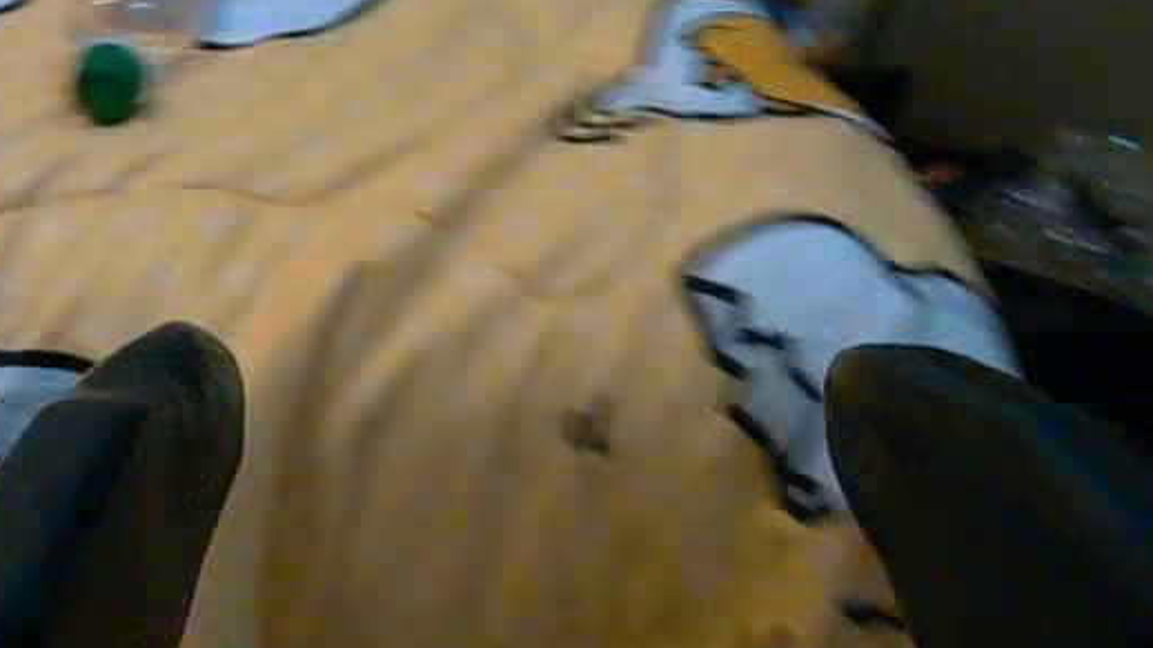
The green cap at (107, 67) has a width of 0.9 inches.
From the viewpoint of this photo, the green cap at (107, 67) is 13.2 inches away.
